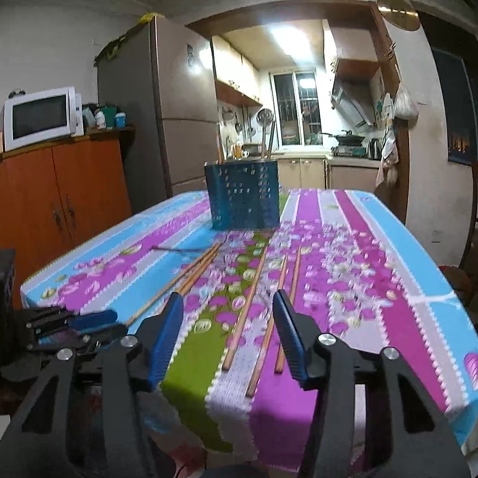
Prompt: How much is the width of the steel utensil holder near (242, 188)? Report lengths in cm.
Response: 14.1

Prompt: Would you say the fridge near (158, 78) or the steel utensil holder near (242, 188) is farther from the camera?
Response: fridge

